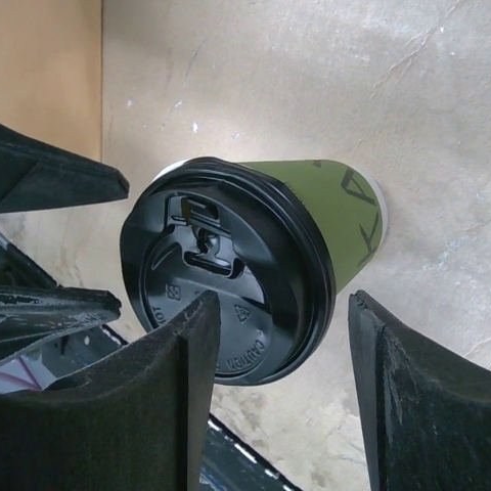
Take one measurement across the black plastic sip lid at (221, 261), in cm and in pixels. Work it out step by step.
Actual size ≈ 8.3 cm
Opposite edges: (139, 199), (322, 337)
Size in pixels = √((322 − 139)² + (337 − 199)²) = 229 px
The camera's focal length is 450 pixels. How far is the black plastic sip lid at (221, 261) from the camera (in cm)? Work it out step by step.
Depth = focal length × actual size ÷ size in pixels = 450 × 8.3 ÷ 229 = 16.3 cm
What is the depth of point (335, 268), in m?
0.17
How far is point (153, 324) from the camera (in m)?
0.19
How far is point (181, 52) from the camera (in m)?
0.30
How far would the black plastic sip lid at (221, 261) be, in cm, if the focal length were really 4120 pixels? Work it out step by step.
Depth = focal length × actual size ÷ size in pixels = 4120 × 8.3 ÷ 229 = 149.3 cm
